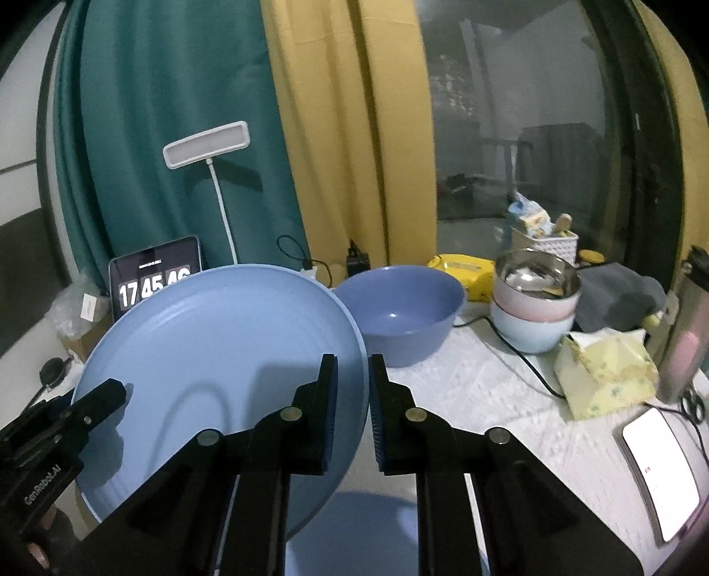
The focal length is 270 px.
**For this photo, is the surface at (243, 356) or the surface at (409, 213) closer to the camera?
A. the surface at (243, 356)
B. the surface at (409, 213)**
A

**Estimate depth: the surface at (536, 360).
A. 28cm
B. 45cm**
A

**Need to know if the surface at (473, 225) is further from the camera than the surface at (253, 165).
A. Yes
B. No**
A

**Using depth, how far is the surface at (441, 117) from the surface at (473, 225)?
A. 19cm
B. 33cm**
B

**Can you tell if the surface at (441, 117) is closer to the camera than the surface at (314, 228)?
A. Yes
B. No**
B

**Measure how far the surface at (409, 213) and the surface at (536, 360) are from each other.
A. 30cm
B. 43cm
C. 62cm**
A

